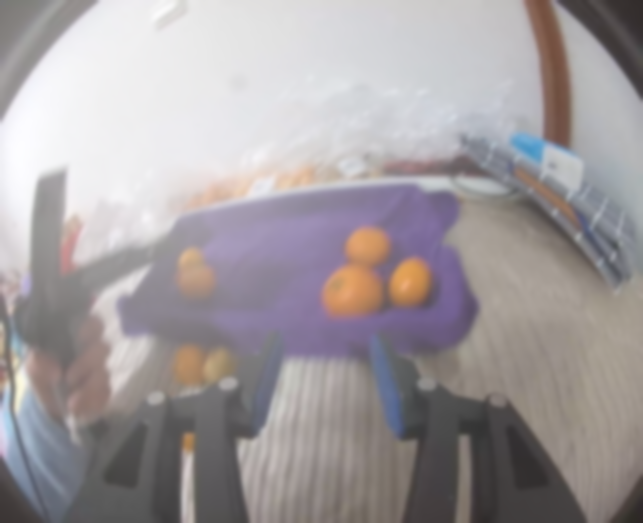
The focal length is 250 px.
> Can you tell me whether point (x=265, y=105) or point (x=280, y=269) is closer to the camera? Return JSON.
{"value": "point (x=280, y=269)"}
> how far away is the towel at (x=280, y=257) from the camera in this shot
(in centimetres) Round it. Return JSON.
{"value_cm": 27}
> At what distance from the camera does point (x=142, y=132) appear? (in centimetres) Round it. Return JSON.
{"value_cm": 40}
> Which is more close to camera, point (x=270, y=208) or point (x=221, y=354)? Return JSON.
{"value": "point (x=221, y=354)"}
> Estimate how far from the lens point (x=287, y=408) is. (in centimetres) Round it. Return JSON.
{"value_cm": 15}
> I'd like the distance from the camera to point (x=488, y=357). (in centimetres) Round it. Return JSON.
{"value_cm": 14}
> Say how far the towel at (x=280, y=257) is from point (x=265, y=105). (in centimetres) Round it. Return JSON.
{"value_cm": 34}
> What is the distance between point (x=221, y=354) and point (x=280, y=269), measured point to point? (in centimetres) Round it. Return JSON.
{"value_cm": 11}
